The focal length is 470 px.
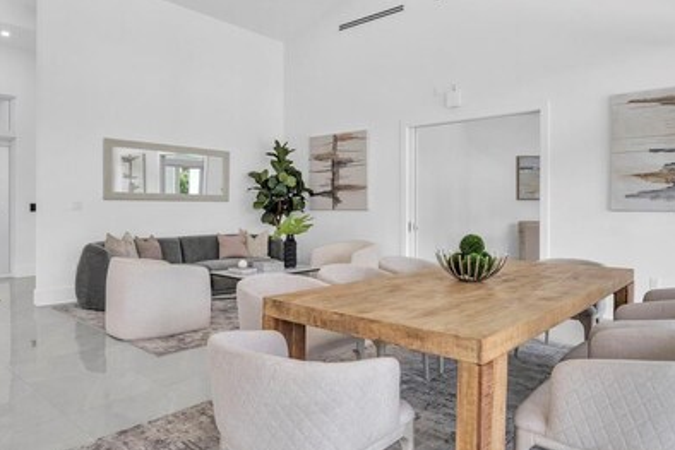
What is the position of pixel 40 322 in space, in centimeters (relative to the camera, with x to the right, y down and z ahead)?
(-279, 91, 436)

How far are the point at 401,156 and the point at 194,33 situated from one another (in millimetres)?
3307

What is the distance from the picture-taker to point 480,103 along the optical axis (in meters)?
5.33

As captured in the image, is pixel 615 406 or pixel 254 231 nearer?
pixel 615 406

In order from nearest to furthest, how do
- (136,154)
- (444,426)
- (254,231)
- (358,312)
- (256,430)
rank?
1. (256,430)
2. (358,312)
3. (444,426)
4. (136,154)
5. (254,231)

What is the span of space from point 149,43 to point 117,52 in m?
0.47

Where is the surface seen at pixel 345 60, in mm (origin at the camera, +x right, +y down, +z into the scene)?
(101, -2343, 6609)

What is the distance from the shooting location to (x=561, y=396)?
1474 mm

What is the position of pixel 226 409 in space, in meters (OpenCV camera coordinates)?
(-0.33, 0.54, 1.39)

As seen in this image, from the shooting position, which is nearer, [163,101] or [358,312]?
[358,312]

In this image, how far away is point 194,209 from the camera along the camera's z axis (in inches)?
257

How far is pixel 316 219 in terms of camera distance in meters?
7.10

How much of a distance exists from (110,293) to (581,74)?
4.82m

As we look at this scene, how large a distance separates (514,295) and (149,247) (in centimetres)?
452

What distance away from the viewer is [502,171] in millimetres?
6910

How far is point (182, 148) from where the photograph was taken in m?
6.27

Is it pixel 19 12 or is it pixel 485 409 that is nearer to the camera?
pixel 485 409

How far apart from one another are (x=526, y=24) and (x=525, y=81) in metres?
0.59

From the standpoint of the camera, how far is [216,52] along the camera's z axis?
21.7 ft

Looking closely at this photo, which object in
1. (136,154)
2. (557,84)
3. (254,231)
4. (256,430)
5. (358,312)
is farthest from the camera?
(254,231)

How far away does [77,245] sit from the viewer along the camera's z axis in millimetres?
5324

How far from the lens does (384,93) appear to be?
6.22 meters

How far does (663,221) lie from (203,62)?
5.72 meters
